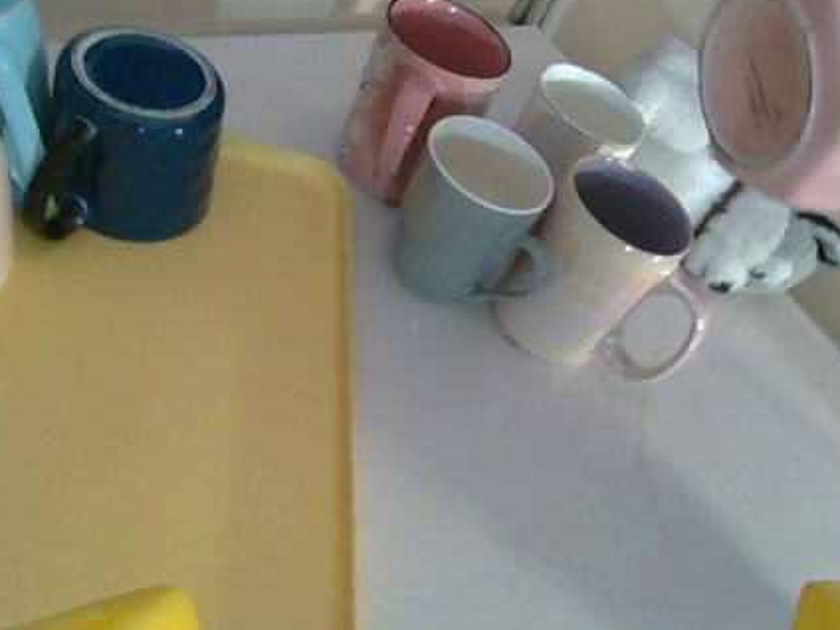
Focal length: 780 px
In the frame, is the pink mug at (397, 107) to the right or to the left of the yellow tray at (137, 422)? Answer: right
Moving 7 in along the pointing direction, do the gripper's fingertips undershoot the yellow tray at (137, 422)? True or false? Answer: True
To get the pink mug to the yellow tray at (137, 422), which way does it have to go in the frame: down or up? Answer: down
